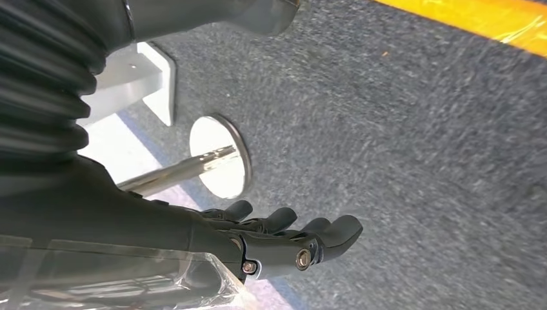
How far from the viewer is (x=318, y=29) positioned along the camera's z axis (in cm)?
72.7

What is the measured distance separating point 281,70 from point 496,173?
0.60m

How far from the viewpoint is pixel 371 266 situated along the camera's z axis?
2.866 feet

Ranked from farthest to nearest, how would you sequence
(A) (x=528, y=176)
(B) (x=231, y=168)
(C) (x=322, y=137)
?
1. (B) (x=231, y=168)
2. (C) (x=322, y=137)
3. (A) (x=528, y=176)

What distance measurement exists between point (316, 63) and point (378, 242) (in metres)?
0.55

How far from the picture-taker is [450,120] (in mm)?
590

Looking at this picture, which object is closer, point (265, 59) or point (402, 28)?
point (402, 28)

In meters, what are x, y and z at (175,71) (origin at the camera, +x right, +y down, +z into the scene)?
(-0.453, -0.403, 1.286)

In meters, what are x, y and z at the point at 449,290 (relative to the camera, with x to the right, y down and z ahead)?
(0.465, 0.349, 0.724)

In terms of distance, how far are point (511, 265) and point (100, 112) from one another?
148.0 centimetres

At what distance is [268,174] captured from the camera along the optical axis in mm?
1070

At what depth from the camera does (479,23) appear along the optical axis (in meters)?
0.50

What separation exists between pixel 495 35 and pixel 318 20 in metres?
0.39

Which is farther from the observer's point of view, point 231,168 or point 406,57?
point 231,168

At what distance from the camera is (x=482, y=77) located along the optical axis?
1.728 ft

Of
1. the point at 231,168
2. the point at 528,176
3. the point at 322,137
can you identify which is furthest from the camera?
the point at 231,168

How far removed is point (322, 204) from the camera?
3.048 ft

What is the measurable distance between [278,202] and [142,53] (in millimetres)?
1000

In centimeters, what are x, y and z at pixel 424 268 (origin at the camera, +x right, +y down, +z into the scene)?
(41.3, 30.2, 75.2)

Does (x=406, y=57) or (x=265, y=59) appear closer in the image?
(x=406, y=57)

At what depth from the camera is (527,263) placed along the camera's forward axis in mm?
585

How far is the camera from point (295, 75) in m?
0.83

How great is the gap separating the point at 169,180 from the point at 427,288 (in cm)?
91.1
